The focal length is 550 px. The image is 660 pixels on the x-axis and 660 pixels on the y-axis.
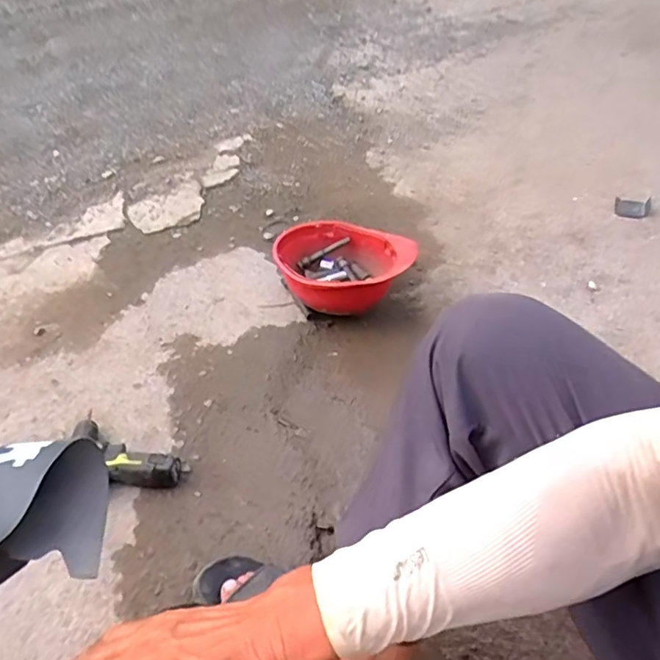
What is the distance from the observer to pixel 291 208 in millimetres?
1369

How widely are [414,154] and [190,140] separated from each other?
25.14 inches

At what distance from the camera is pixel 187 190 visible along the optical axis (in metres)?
1.421

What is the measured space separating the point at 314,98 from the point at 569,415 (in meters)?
1.537

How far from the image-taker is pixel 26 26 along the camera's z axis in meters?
2.339

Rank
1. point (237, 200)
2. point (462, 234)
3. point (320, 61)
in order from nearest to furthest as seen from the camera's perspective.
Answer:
point (462, 234), point (237, 200), point (320, 61)

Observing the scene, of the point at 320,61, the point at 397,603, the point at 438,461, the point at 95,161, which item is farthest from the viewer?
the point at 320,61

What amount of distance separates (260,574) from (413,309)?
24.05 inches

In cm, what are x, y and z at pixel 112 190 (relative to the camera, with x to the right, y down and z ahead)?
(-57.5, -36.8, 145.8)

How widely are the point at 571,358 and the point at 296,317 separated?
0.733 m

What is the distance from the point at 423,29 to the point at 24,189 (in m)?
1.465

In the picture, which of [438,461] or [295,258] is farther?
[295,258]

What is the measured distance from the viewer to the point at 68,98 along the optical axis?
1813 millimetres

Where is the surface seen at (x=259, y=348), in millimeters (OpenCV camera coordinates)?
(-137, 35, 1076)

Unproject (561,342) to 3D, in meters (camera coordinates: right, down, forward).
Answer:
(0.183, 0.010, 0.437)

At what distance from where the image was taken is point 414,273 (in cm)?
120.2

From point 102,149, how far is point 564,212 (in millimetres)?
1257

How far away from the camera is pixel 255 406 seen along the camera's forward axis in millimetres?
982

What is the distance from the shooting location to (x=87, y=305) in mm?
1181

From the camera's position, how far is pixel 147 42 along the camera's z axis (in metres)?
2.099

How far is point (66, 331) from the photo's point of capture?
3.709 ft

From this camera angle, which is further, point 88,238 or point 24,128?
point 24,128

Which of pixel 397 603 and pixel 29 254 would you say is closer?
pixel 397 603
